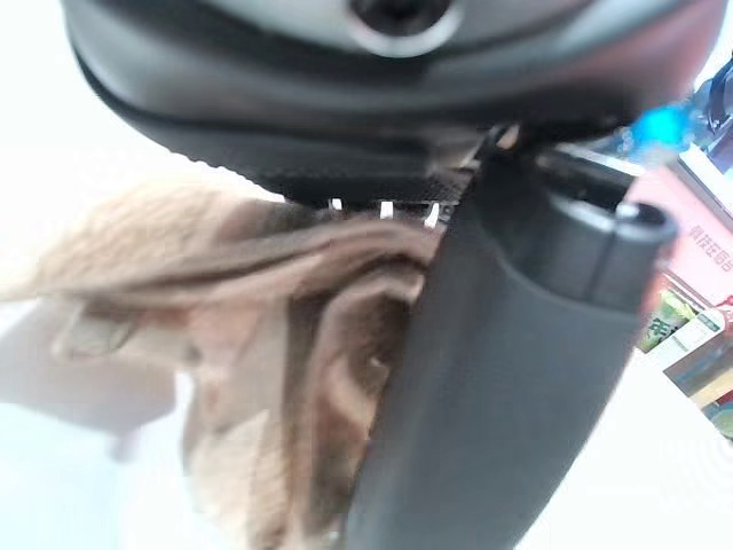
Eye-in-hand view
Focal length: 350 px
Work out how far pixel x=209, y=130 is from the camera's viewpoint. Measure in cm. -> ~6.1 cm
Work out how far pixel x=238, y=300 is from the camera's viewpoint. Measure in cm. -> ~9.9 cm
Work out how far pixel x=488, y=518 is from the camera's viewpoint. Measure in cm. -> ~8.2 cm
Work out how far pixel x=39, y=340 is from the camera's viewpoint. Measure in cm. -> ~10.8 cm
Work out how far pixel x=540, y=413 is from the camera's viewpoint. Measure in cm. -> ~6.8 cm
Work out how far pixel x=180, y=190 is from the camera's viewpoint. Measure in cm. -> ~10.3 cm
